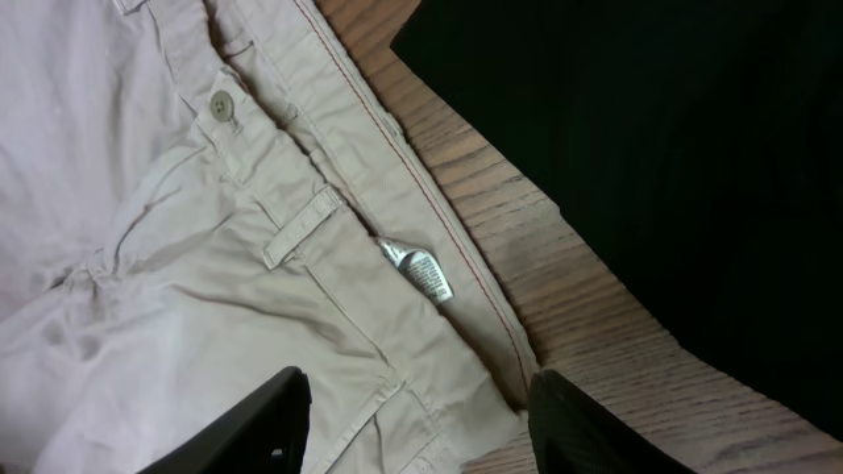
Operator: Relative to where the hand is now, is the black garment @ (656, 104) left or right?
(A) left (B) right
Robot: B
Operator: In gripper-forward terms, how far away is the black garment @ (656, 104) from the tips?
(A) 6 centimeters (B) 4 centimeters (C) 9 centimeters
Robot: C
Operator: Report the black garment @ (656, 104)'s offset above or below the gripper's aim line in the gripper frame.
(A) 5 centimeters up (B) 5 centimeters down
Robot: A
